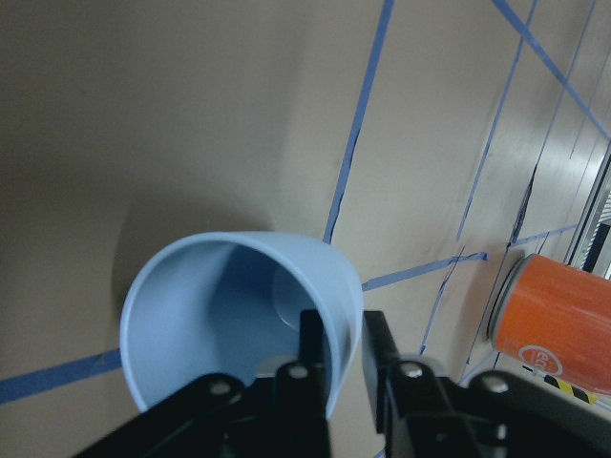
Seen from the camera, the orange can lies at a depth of 68.0 centimetres.
